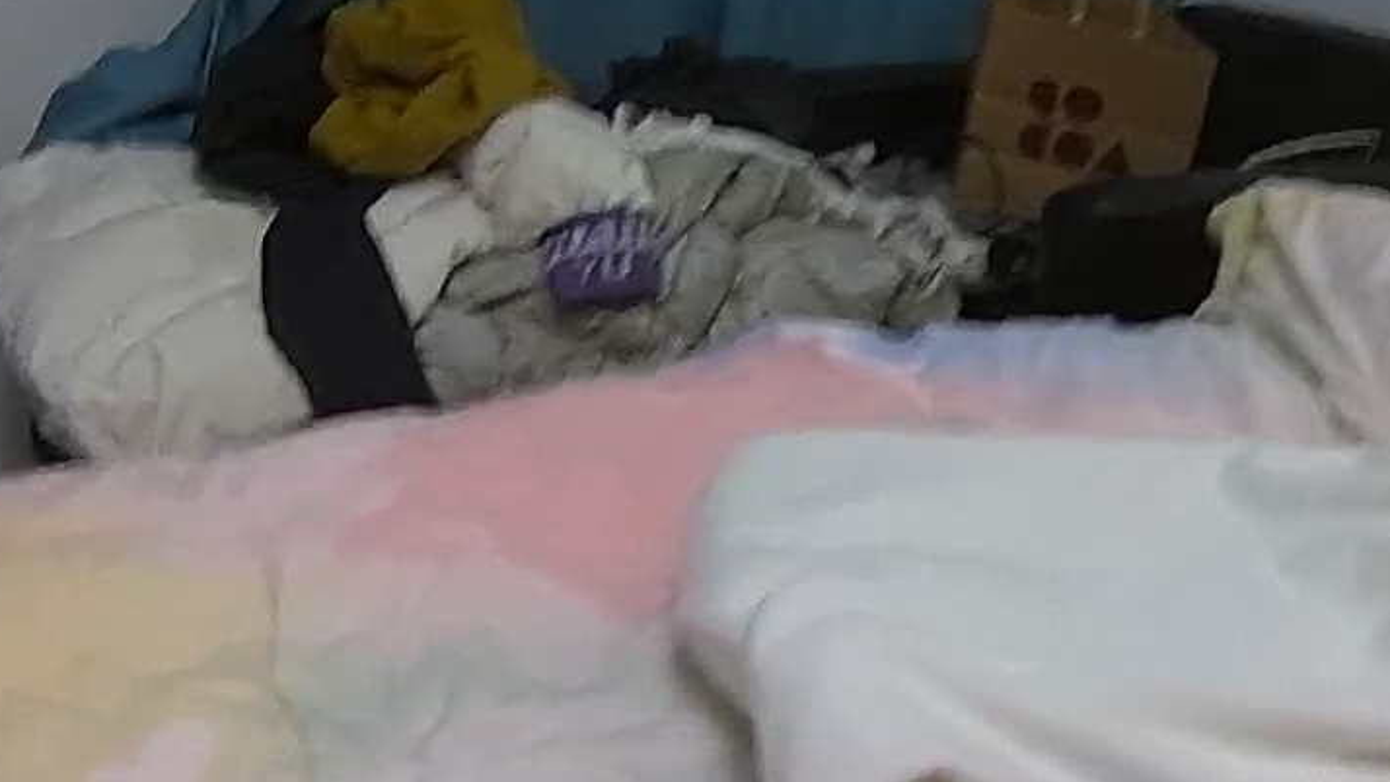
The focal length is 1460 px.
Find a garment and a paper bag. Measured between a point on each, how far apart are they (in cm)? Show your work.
Garment: at (1015, 670), depth ≈ 49.1 cm
Paper bag: at (1091, 82), depth ≈ 183.0 cm
Difference in the image plane ≈ 69.0 cm
Depth difference = 183.0 - 49.1 = 133.9 cm
Distance = √(difference in the image plane² + depth difference²) = √(69.0² + 133.9²) = 150.6 cm
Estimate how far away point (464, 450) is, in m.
0.747
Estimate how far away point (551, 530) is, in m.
0.695
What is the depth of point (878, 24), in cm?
201.4
